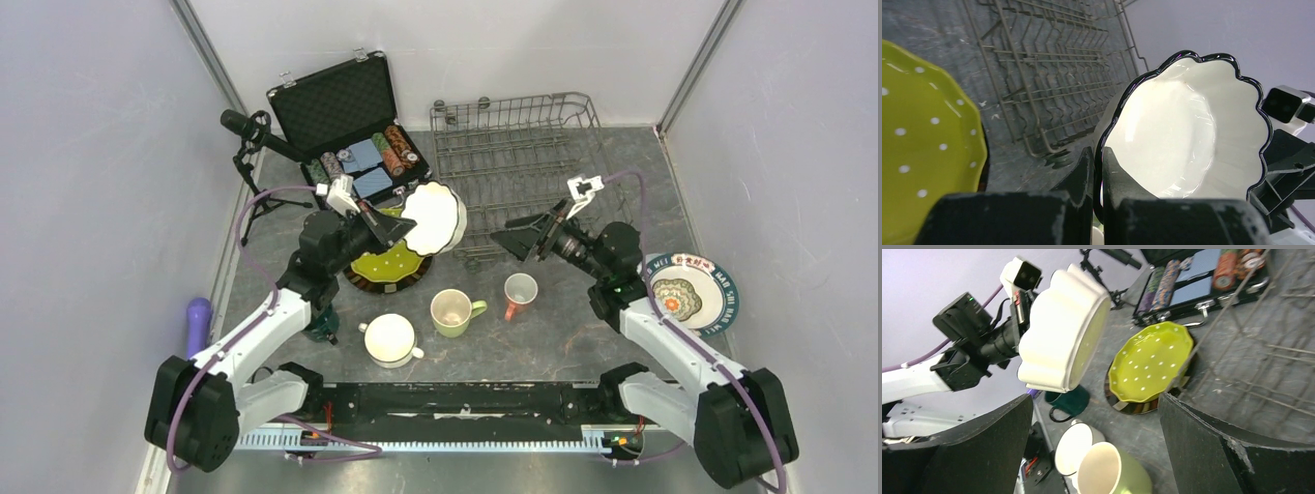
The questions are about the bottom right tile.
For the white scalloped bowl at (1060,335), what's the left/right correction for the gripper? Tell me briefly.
Maybe 3.0 cm left.
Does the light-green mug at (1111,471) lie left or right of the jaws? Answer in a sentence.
It's right for the light-green mug at (1111,471).
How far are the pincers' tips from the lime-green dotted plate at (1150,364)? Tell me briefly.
roughly 33.3 cm
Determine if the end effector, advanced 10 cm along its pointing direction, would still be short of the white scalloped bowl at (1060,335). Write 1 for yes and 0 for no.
0
